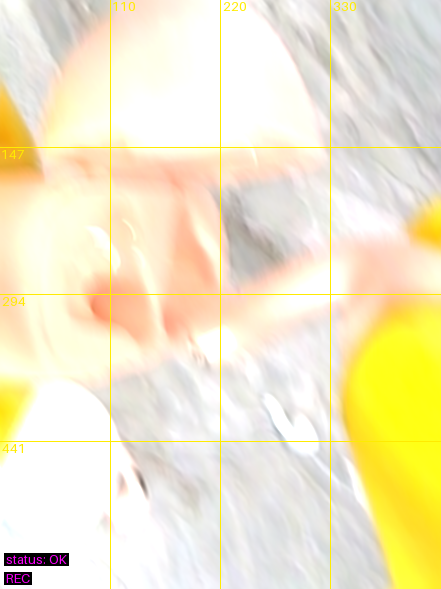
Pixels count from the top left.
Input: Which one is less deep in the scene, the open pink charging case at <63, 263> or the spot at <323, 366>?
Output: open pink charging case at <63, 263>
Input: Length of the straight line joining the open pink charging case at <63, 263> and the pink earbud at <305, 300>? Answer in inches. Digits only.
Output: 1.0
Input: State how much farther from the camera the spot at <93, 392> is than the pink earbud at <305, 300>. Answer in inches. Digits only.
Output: 8.4
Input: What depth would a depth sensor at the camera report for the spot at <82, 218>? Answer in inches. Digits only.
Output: 2.6
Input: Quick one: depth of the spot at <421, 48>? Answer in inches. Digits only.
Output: 23.9
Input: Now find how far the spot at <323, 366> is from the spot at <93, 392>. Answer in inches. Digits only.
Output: 6.3
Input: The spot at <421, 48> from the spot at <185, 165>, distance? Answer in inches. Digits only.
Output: 23.2
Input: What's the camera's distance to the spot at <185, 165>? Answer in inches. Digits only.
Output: 3.1
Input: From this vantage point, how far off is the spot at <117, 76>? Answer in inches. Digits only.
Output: 2.4
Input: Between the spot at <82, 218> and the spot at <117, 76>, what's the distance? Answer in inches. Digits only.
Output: 0.5
